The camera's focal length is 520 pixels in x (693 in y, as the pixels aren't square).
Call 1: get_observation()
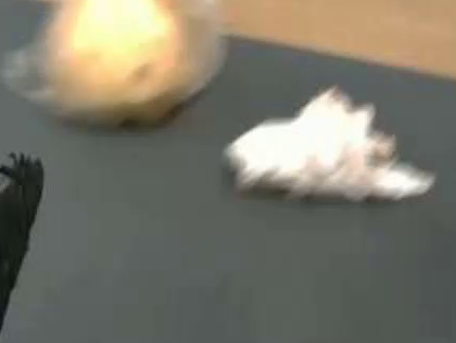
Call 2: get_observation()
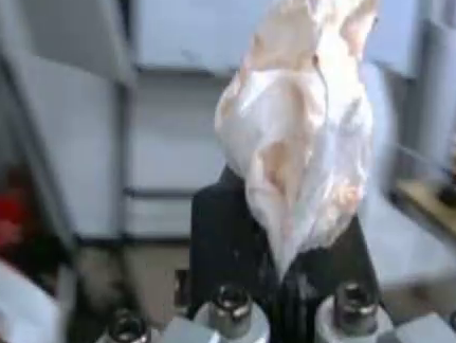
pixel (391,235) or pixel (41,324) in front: pixel (41,324)
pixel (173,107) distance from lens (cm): 281
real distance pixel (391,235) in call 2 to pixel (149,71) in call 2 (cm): 128
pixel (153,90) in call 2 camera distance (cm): 275
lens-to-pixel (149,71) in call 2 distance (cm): 255
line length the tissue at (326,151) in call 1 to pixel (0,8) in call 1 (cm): 30
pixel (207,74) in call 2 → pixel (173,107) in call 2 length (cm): 29
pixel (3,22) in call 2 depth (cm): 248
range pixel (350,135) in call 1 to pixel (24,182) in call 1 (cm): 17
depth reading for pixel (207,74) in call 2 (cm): 262
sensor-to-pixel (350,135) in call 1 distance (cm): 25
